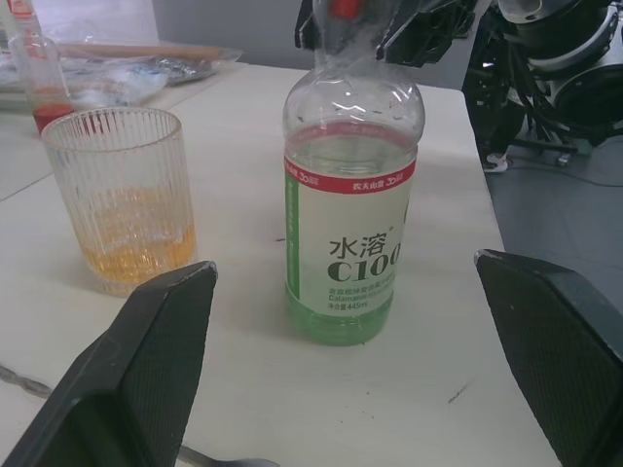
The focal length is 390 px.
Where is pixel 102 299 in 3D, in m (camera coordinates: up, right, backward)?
(-0.039, -0.124, -0.228)

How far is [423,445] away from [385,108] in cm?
14.3

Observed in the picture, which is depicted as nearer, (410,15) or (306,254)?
(410,15)

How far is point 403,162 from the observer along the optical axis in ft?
0.538

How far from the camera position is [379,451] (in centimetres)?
16.2

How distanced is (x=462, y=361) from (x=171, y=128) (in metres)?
0.207

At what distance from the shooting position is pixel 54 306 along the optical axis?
0.722 feet

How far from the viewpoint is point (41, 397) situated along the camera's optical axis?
0.574 ft

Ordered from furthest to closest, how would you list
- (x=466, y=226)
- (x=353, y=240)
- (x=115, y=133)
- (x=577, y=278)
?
(x=466, y=226) → (x=115, y=133) → (x=353, y=240) → (x=577, y=278)

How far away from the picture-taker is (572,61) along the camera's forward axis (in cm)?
28.0

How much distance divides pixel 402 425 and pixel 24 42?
44.8cm

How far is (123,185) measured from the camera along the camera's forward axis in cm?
19.3

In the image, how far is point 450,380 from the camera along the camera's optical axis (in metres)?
0.191

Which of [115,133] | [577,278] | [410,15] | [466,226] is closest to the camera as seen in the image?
[577,278]

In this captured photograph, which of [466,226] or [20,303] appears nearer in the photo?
[20,303]

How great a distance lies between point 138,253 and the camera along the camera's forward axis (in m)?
0.219

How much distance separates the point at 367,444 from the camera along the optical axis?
16.4 centimetres

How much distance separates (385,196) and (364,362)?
3.52 inches

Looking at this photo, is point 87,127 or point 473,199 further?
point 473,199

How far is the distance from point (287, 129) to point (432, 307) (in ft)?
0.461

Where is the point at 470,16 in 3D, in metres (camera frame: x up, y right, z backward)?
(0.087, 0.063, -0.151)

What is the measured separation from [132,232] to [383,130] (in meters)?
0.144

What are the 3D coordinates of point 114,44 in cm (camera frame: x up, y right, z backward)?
(32.3, -33.5, -64.6)
